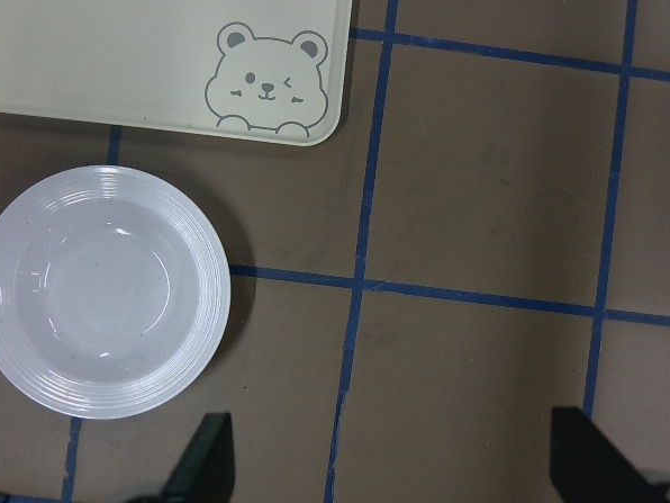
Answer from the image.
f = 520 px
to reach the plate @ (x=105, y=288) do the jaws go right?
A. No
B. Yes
A
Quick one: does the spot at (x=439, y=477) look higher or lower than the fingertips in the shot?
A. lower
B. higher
A
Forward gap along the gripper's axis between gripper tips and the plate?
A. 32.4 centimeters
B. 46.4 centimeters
A
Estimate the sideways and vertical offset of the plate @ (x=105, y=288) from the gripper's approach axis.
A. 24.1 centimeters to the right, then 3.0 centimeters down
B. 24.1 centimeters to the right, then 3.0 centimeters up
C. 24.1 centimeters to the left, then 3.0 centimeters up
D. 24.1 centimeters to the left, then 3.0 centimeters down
D
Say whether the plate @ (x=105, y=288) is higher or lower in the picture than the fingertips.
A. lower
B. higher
B
